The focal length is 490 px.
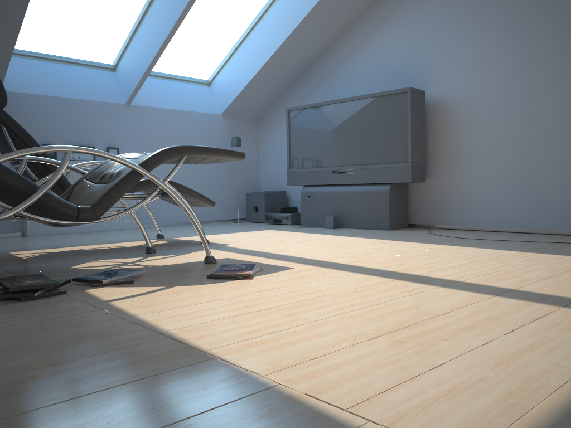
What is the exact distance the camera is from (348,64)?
6.02 m

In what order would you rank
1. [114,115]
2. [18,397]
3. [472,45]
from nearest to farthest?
1. [18,397]
2. [472,45]
3. [114,115]

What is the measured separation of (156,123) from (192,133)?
0.51 metres

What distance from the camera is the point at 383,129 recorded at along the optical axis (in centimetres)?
518

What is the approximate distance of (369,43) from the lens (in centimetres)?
578

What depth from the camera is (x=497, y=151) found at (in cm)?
473

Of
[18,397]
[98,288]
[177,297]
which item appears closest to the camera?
[18,397]

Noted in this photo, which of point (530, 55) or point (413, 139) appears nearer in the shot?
point (530, 55)

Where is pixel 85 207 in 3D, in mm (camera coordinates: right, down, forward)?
(-1026, -36, 2530)

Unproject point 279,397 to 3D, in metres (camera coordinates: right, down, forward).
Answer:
(-0.01, 0.38, 1.03)

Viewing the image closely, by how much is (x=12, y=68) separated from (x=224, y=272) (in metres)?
4.23

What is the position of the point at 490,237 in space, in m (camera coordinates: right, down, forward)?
(1.78, 0.20, 4.27)

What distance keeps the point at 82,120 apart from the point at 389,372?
17.4 feet

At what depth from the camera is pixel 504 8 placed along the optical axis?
4.61 m

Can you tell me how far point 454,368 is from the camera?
118 cm

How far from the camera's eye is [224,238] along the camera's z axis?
4542 mm

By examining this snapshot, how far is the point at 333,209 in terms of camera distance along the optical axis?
560 cm

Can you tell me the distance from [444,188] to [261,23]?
3031mm

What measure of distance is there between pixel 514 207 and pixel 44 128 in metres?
4.87

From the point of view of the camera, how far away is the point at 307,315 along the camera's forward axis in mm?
1709

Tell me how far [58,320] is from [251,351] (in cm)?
78

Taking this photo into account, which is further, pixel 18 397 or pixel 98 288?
pixel 98 288

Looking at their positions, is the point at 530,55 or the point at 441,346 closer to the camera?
the point at 441,346
